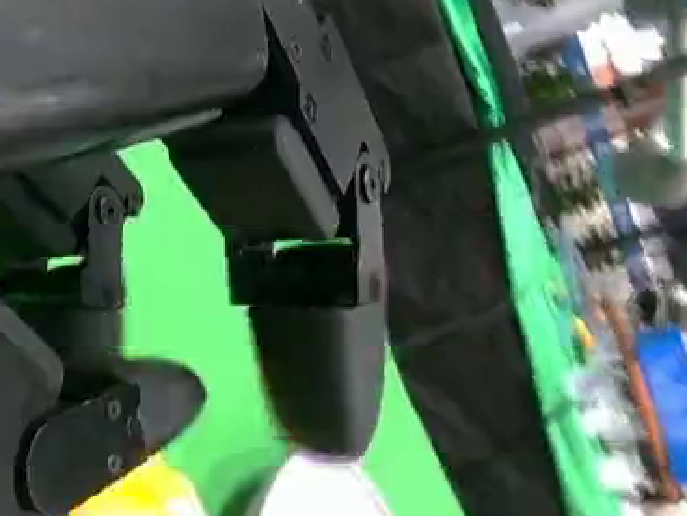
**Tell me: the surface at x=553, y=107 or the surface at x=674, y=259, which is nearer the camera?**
The surface at x=553, y=107.

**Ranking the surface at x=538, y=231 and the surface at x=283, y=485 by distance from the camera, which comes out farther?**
The surface at x=538, y=231.

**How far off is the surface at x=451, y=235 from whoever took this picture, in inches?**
39.2 inches.

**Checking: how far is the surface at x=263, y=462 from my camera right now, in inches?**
13.1 inches.

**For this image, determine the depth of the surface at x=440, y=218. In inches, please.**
39.0 inches.

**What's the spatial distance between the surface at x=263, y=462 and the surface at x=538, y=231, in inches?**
36.9 inches.

